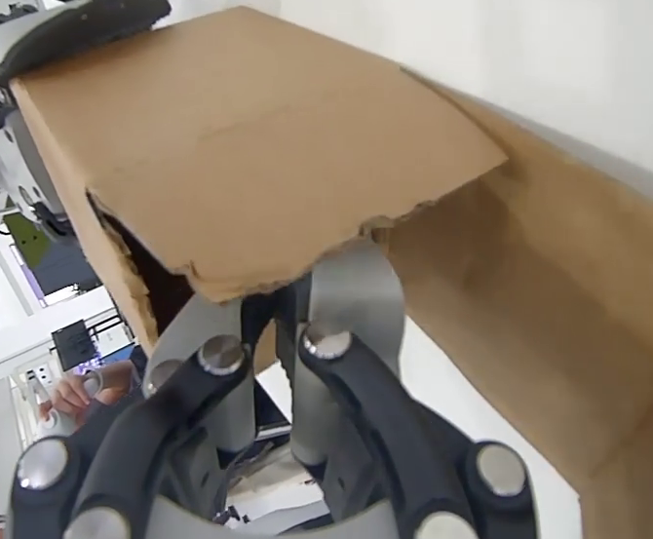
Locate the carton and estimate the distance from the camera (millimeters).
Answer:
[267,148], 96 millimeters

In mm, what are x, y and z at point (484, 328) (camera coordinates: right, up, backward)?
(41, -16, -127)

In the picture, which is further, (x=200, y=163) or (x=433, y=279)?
(x=433, y=279)

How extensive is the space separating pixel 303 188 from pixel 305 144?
1.3cm

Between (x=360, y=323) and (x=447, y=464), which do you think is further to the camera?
(x=360, y=323)

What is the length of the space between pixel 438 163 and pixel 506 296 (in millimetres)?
41

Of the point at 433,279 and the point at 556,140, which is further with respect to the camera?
the point at 433,279

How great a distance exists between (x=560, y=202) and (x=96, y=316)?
692.9cm

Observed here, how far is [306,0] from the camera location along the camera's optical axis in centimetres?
12.7

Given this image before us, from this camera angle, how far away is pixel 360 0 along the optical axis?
0.11 meters

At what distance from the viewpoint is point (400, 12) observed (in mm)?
103

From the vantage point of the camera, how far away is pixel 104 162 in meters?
0.09

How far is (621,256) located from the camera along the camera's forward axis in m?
0.09

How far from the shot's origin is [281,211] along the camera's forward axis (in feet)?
0.28

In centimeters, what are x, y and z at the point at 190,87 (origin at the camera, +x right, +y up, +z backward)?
(-3.6, 4.7, -11.2)

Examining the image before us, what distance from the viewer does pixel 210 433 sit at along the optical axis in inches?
3.21

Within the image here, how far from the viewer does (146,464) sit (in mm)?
64

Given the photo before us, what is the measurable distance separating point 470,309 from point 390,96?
0.199ft
